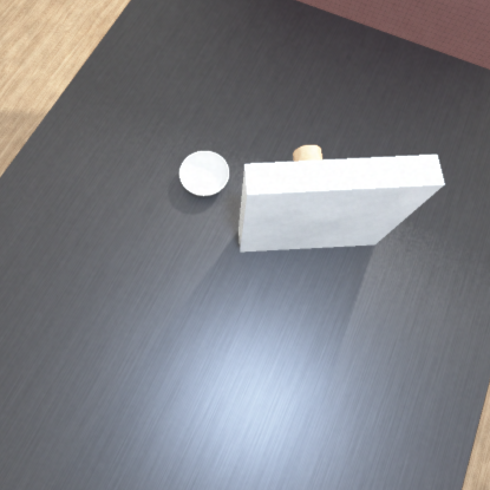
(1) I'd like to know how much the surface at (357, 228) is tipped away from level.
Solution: About 90 degrees
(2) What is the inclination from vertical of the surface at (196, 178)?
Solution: About 90 degrees
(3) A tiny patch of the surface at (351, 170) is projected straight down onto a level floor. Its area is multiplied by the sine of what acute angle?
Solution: About 90 degrees
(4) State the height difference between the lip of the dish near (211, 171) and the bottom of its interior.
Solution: About 0.013 m
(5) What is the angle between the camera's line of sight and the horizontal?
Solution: About 72 degrees
